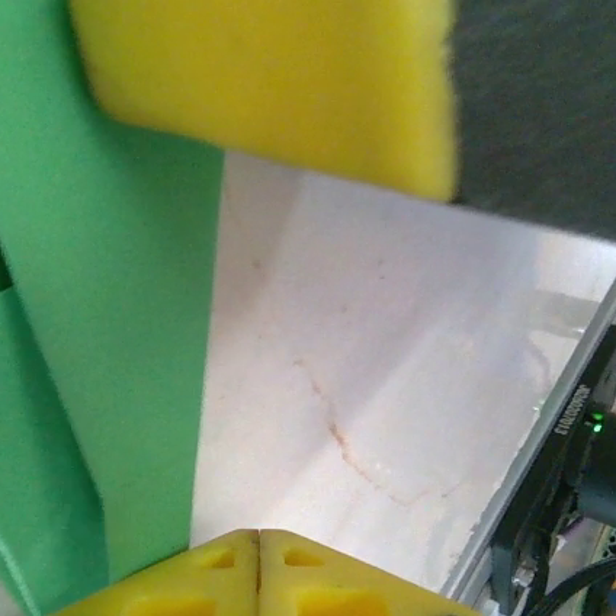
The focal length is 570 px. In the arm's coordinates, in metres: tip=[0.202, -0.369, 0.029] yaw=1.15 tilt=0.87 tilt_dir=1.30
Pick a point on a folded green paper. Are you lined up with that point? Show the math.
Folded green paper: pixel (76, 320)
Where the gripper would land if it went straight down: (205, 529)
Offset right in the image ≈ -0.023 m
Offset up in the image ≈ 0.044 m
Image right, in the arm's axes = (cos(yaw), sin(yaw)) = (cos(1.15), sin(1.15)) = (0.408, 0.913)
Image up, in the arm's axes = (-sin(yaw), cos(yaw)) = (-0.913, 0.408)
Move = offset right × image right + offset up × image up = -0.023 × (0.408, 0.913) + 0.044 × (-0.913, 0.408) = (-0.050, -0.003) m
New position = tip + move = (0.202, -0.369) + (-0.050, -0.003) = (0.152, -0.372) m
Distance to move = √((-0.050)² + (-0.003)²) = 0.050 m
Lined up (within 0.02 m)? 0.050 ≥ 0.02, so no
